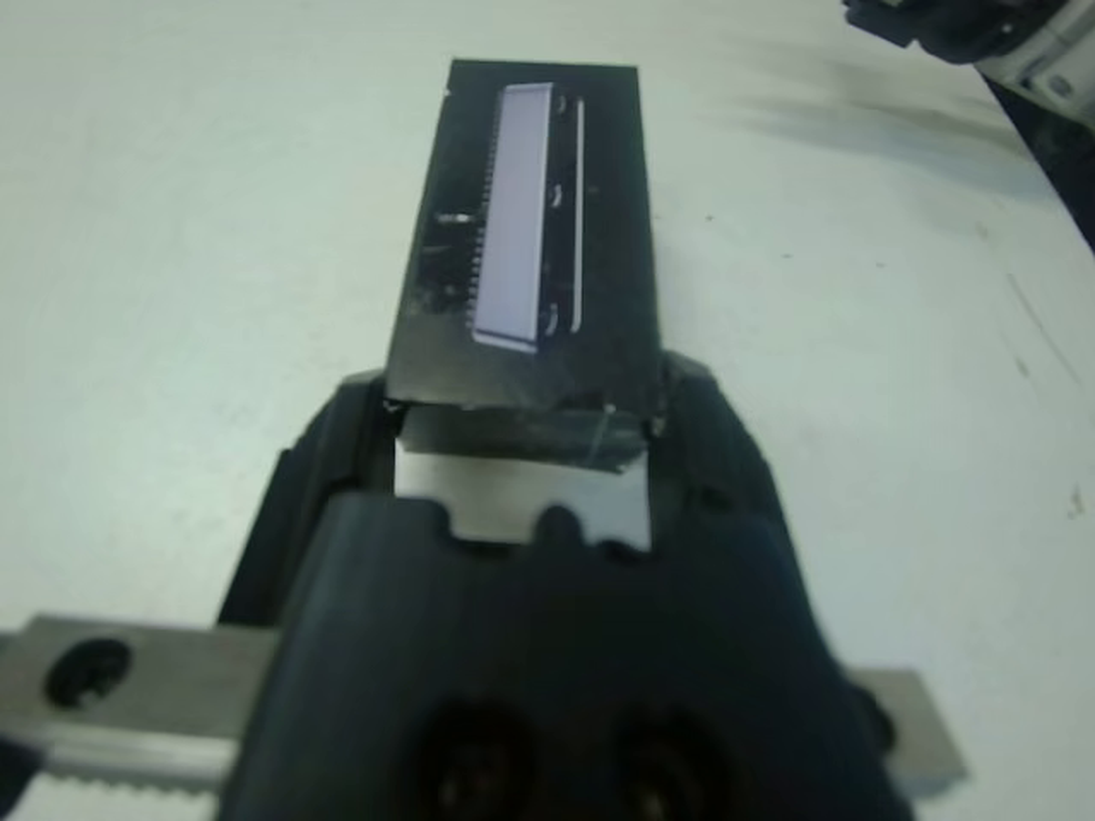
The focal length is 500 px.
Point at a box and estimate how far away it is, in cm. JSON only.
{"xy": [526, 351], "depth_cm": 9.7}
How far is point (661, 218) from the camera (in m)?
0.191
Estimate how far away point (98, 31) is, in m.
0.238
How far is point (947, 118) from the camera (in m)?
0.244
